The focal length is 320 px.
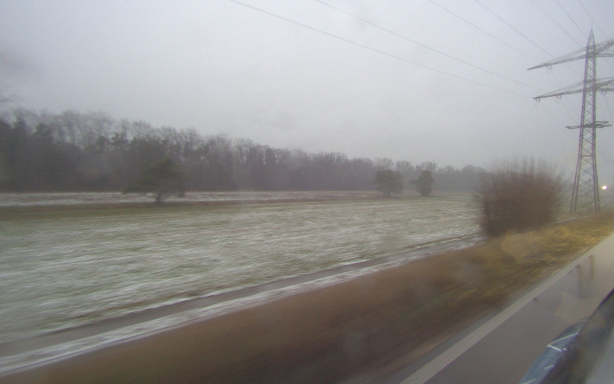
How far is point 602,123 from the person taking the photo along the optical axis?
57.1 m

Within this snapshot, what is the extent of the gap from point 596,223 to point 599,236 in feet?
17.5

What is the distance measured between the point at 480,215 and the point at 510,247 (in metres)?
7.56

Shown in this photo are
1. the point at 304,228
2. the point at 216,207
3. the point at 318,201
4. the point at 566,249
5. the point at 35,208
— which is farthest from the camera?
the point at 318,201

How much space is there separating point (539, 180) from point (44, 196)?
82368 mm

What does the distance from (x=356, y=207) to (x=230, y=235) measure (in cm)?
3686

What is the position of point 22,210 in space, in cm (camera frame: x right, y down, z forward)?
(-3599, 274, 4071)

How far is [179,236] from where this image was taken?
86.1 ft

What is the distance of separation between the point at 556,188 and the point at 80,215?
45306 mm

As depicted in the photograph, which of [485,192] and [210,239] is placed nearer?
[485,192]

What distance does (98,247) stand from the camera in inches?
859

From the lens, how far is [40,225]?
101 feet

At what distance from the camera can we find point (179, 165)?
5457 cm

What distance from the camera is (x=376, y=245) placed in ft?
76.5

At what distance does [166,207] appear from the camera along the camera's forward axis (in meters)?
51.4

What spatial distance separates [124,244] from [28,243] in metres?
6.64

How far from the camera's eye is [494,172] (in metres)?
16.0

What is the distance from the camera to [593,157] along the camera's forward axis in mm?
56380

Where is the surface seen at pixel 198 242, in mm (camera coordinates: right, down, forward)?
(-7923, 3921, 24142)

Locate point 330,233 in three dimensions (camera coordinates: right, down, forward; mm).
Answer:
(2513, 3951, 29168)

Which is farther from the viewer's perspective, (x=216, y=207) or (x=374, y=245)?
(x=216, y=207)

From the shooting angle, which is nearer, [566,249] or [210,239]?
[566,249]

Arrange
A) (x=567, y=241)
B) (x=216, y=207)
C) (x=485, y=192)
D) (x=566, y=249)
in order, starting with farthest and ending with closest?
(x=216, y=207) > (x=485, y=192) > (x=567, y=241) > (x=566, y=249)
